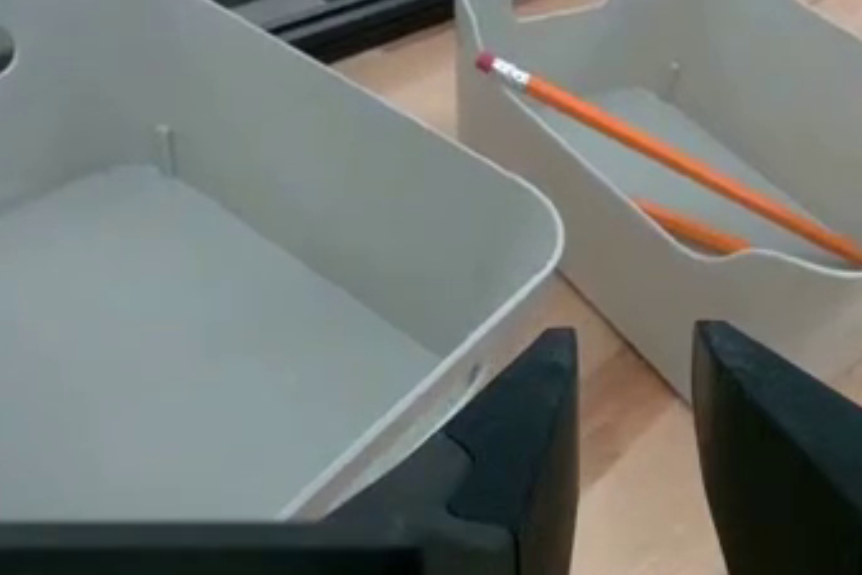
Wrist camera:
To push the white bin at <143, 281> aside, should the gripper travel along the right or left part of the frame?
Answer: left
To slide the white bin at <143, 281> to the horizontal centre of the photo, which way should it move, right or left?
Answer: right
Could the gripper sweep through the whole right half of the photo and hit the orange pencil at <583, 110>?
Answer: yes
Which side, left or right, should the arm veer to avoid clipping the orange pencil at <583, 110>?
Answer: left
